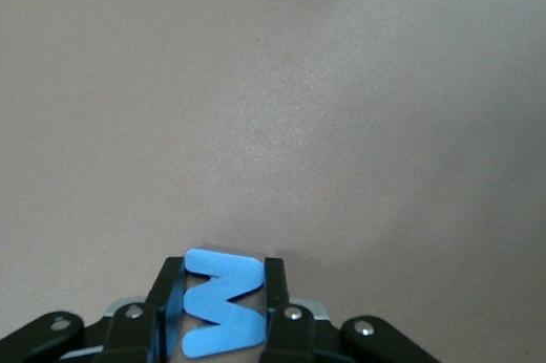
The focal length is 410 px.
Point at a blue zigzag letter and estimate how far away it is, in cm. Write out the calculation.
Location: (237, 275)
Opposite edges: (224, 254), (224, 351)
Span in pixels = 351 - 254 = 97 px
Physical span: about 3.5 cm
Depth = focal length * physical span / span in pixels = 410 * 3.5 / 97 = 14.8 cm
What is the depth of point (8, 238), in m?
0.166
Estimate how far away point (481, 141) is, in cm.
17.3
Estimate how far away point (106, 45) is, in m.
0.190
